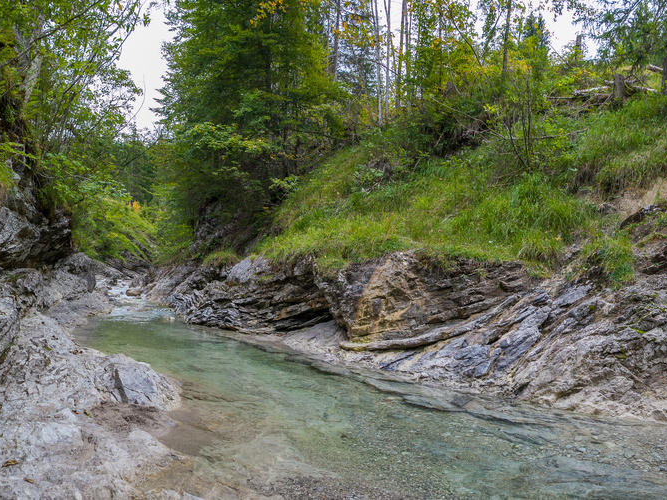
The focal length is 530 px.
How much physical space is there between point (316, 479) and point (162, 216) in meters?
24.5

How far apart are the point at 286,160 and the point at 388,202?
5561 millimetres

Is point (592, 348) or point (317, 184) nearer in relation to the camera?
point (592, 348)

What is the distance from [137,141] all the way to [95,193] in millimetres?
7724

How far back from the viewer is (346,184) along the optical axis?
15410 millimetres

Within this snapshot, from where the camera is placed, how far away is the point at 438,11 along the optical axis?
35.5 ft

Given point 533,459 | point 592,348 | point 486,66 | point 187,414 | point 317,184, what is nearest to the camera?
point 533,459

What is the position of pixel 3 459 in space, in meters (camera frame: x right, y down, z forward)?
(-2.53, 1.60, 3.95)

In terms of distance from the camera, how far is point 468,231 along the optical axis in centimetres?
1068

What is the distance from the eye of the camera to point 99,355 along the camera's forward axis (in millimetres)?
6943

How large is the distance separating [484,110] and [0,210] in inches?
435

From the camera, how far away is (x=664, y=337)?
6809 millimetres

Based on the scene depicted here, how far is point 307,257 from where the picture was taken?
12.0 metres

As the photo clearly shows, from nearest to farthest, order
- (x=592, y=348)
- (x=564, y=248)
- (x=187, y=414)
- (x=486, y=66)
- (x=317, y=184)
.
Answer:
(x=187, y=414) < (x=592, y=348) < (x=564, y=248) < (x=486, y=66) < (x=317, y=184)

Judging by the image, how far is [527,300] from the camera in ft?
28.2

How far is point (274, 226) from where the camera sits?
16480mm

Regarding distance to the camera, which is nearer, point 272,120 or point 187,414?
point 187,414

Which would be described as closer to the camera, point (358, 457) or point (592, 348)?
point (358, 457)

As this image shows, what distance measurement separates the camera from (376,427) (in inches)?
227

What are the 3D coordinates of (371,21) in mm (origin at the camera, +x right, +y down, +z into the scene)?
(1342, -8250, 19068)

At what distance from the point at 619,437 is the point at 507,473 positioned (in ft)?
5.34

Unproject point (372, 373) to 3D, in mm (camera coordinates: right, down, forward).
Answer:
(600, 1940, 8297)

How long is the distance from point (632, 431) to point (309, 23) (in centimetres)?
1604
